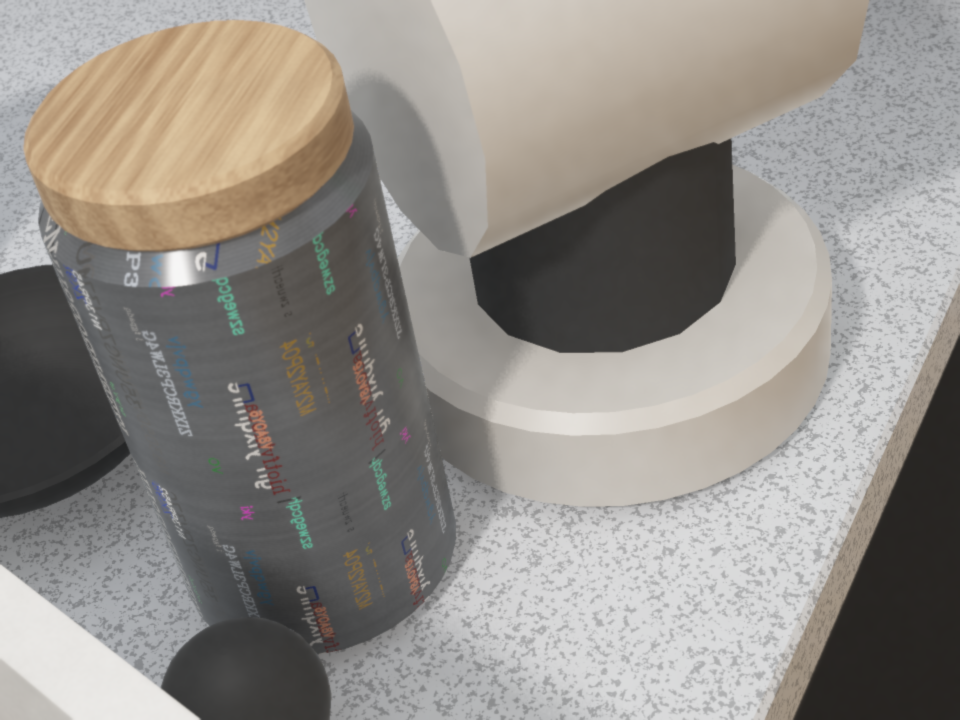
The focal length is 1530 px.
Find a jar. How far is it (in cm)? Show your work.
Pixel: (249, 323)
Endpoints: (98, 373), (407, 305)
Size in pixels = sqrt((407 - 98)**2 + (373 - 305)**2) = 316 px
Actual size ~ 7.0 cm
Distance = focal length * actual size / size in pixels = 1530 * 7.0 / 316 = 33.9 cm
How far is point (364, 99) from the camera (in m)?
0.387
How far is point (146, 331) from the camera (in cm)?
31.3
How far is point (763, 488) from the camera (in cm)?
41.1
